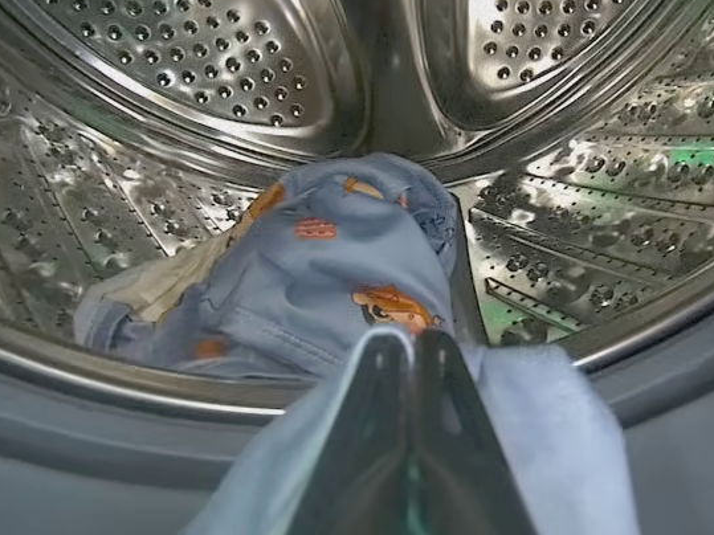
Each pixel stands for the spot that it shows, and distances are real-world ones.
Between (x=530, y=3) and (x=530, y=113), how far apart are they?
0.239 feet

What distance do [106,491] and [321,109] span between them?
295 millimetres

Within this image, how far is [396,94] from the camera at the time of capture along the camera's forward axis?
0.41 metres

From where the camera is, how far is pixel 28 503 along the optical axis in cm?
16.4

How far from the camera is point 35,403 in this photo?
0.606 feet

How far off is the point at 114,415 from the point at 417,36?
0.28 m

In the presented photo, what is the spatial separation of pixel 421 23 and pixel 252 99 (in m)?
0.12

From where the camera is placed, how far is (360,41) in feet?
1.28

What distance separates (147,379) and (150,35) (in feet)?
0.84

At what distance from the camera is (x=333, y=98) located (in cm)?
41.6

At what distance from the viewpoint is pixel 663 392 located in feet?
0.58

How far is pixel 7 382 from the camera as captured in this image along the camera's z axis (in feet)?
0.61

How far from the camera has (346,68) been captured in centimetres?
40.3

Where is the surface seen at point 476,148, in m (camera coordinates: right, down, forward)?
(0.077, -0.077, 0.411)

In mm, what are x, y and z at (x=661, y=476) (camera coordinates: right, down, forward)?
(80, 55, 164)

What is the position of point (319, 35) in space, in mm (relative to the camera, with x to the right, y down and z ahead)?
(-23, -142, 392)

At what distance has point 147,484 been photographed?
18.2 cm
